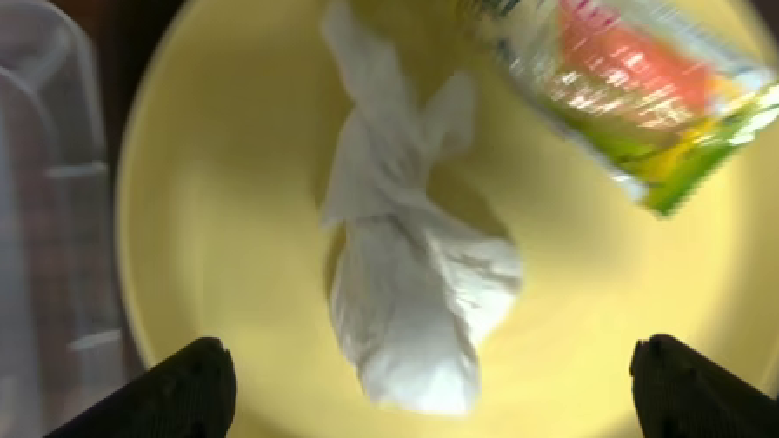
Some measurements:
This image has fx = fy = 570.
Which image half, left or right, should the arm drop a lid in so it shares a side with the part of the round yellow plate at pixel 701,277?
A) left
B) right

B) right

Looking at a see-through print of this image from the printed side, is the white tissue at pixel 428,280 to the left or right of the wrapper at pixel 656,94?
A) right
B) left

B) left

With x increasing rightward in the image, would sorting the list [the white tissue at pixel 428,280, the wrapper at pixel 656,94] by descending x leave it unchanged?
A) yes
B) no

B) no

